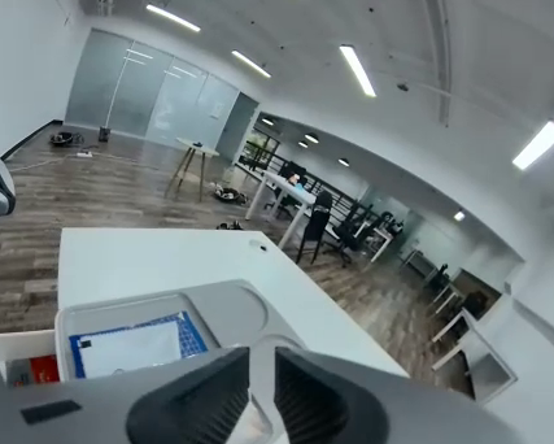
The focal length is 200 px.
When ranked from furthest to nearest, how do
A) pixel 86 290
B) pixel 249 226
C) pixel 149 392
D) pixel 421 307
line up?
pixel 421 307
pixel 249 226
pixel 86 290
pixel 149 392

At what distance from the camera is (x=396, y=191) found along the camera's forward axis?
4500 mm

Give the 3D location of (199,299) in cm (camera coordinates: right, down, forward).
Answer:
(-9.6, 9.4, 21.7)

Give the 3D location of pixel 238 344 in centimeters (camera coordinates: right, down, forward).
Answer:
(-4.1, 13.3, 18.4)

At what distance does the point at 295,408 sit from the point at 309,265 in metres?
2.527

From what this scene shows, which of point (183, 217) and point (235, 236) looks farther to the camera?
point (183, 217)

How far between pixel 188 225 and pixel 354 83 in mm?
4742

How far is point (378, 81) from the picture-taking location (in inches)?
144.33

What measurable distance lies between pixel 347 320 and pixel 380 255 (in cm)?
531.2

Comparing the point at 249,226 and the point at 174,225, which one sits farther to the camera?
the point at 249,226

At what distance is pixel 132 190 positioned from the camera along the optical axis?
6.568 ft

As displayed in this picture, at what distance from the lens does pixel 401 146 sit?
361.6cm

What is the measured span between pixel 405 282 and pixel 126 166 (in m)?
6.190

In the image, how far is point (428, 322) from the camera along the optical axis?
282.9cm

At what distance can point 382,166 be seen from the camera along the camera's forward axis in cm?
461.7

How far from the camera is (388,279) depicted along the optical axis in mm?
3747

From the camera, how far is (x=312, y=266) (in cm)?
250.9

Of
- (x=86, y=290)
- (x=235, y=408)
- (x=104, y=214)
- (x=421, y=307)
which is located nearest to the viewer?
(x=235, y=408)

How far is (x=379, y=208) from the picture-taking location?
481.4 cm

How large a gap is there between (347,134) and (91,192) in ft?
15.705

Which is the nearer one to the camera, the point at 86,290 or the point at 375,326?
the point at 86,290

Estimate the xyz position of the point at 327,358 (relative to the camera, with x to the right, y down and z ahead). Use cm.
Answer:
(2.5, 6.4, 7.8)

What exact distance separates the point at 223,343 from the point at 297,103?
592.2 cm
